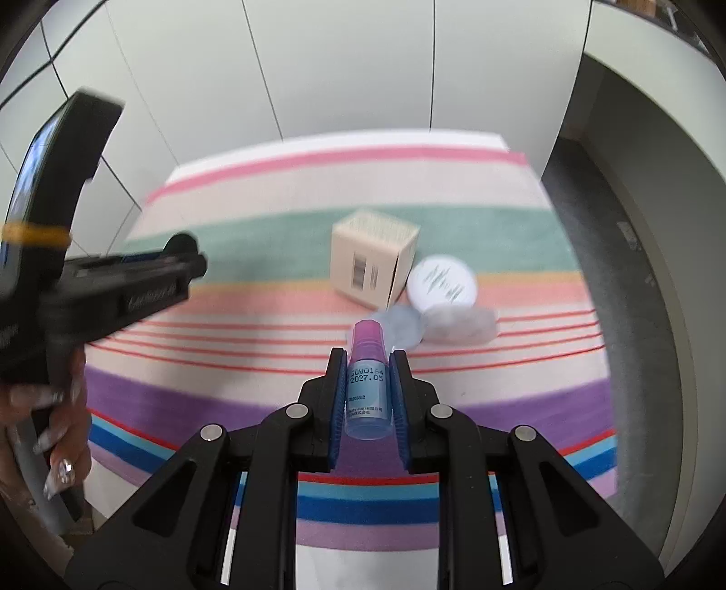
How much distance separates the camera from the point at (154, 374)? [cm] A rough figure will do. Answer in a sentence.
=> From the look of it, the point at (154, 374) is 20cm from the camera.
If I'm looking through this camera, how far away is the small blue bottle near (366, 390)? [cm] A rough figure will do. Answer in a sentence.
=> The small blue bottle near (366, 390) sits 10cm from the camera.
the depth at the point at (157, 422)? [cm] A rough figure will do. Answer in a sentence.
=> The point at (157, 422) has a depth from the camera of 18cm.
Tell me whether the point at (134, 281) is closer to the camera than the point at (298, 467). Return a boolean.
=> False
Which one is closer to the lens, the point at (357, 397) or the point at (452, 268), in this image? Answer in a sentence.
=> In this photo, of the point at (357, 397) and the point at (452, 268), the one closer to the camera is the point at (357, 397).
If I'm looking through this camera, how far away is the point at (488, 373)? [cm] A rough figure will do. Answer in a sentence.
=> The distance between the lens and the point at (488, 373) is 19cm.
